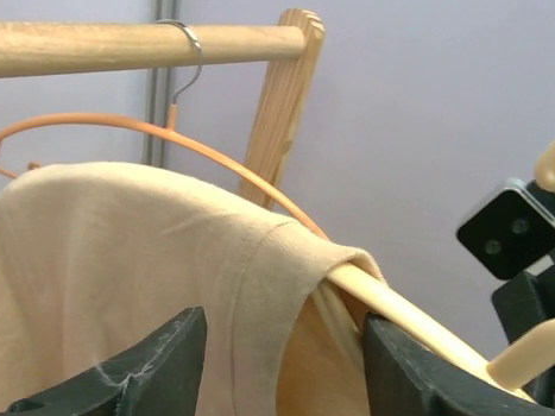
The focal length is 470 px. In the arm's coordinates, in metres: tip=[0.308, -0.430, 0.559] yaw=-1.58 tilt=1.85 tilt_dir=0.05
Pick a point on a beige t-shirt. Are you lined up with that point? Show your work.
Beige t-shirt: pixel (96, 250)
Where the gripper would land if lowered straight down: (281, 319)
Error right in the image ~ -0.073 m
Error up in the image ~ 0.044 m
Image right, in the arm's axes = (cos(yaw), sin(yaw)) = (cos(-1.58), sin(-1.58)) = (-0.009, -1.000)
Image up, in the arm's axes = (-sin(yaw), cos(yaw)) = (1.000, -0.009)
Move = error right * image right + error up * image up = -0.073 * (-0.009, -1.000) + 0.044 * (1.000, -0.009) = (0.045, 0.073) m
Target = tip + move = (0.308, -0.430) + (0.045, 0.073) = (0.353, -0.357) m
Distance to move = sqrt(0.045**2 + 0.073**2) = 0.086 m
Lined up (within 0.02 m)? 0.086 >= 0.02, so no
